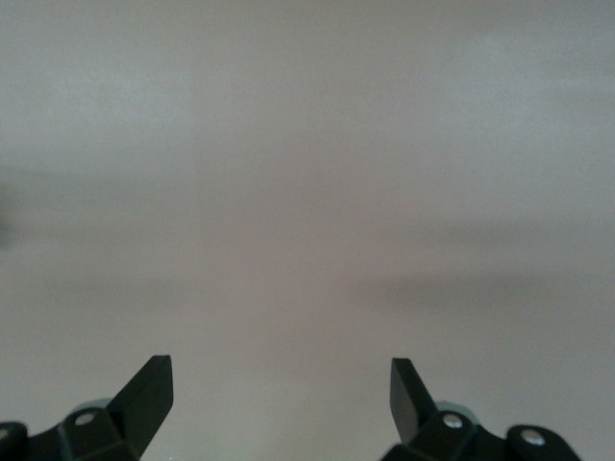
(1) how far is it the point at (485, 399) to the point at (380, 297)
Report lengths in inches.
Solution: 8.9
(2) How far into the scene is the point at (380, 297), counting from the camera in inches?
Solution: 20.1
(3) Give me the range from the camera to the point at (557, 225). Report lengths in inches.
Solution: 19.1
(4) Does the point at (552, 346) fall at a range of less than 9 inches from the camera? Reply YES or NO.
Solution: NO
(5) Estimate how far from the lens the point at (485, 399) is. Report lengths in inches.
Solution: 21.3
